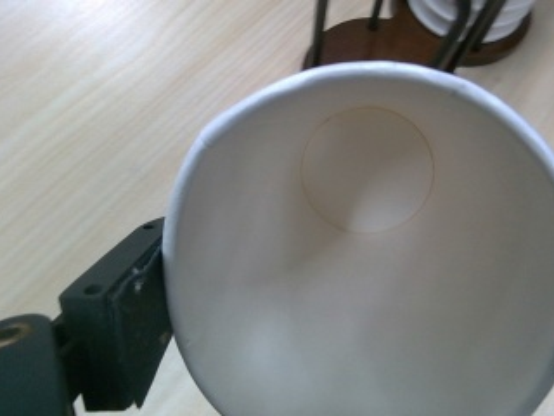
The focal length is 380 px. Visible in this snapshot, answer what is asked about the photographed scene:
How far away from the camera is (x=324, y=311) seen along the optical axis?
103mm

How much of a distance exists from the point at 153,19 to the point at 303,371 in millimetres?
274

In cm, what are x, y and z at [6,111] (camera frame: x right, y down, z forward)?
(-17.3, -6.2, 25.5)

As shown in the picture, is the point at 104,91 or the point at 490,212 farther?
the point at 104,91

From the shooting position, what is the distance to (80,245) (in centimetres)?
22.9

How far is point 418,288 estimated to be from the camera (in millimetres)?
99

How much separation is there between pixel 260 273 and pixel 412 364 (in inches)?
1.72

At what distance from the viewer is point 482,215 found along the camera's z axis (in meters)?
0.08

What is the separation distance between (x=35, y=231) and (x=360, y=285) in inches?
8.08

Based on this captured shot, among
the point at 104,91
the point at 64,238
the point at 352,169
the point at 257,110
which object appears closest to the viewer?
the point at 257,110

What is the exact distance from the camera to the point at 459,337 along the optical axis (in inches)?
3.25

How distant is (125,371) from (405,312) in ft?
0.22

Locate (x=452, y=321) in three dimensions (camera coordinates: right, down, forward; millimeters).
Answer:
(42, 27, 86)

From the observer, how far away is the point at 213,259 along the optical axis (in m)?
0.09

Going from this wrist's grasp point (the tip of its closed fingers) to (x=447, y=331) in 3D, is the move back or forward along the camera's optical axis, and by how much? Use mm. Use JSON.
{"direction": "back", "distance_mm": 26}

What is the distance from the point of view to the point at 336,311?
0.339 ft

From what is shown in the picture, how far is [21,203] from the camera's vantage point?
0.24 m

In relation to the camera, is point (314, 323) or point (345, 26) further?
point (345, 26)

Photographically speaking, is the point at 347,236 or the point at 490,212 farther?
the point at 347,236

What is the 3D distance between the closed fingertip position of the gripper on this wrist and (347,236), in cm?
2.6

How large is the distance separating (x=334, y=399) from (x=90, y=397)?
0.167 ft

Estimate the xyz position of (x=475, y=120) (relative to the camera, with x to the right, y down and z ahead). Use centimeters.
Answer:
(3.7, -1.6, 6.7)

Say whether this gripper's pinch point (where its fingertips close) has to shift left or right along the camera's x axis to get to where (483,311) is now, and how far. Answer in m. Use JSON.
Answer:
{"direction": "right", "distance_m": 0.027}

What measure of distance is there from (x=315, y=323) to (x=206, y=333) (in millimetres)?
31

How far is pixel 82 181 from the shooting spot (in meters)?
0.24

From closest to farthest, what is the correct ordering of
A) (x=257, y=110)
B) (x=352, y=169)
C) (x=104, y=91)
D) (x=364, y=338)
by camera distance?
(x=257, y=110) < (x=364, y=338) < (x=352, y=169) < (x=104, y=91)

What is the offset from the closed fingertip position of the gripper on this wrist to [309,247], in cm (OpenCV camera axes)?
(-0.9, 0.5, 1.0)
